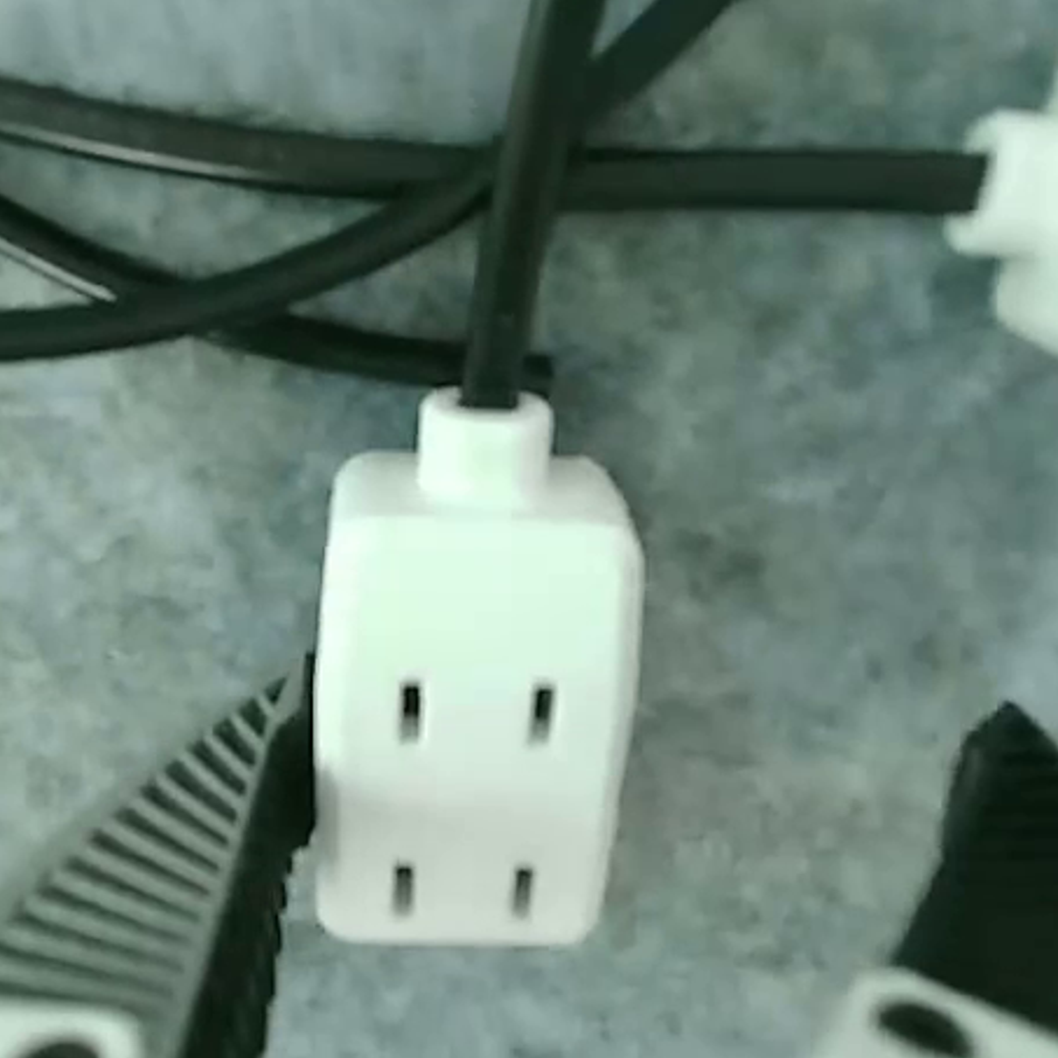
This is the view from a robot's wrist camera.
| depth to the white two-prong plug seen at (475, 685) (millimetres) | 94 |
| breadth of the white two-prong plug seen at (475, 685) (millimetres) | 29 |
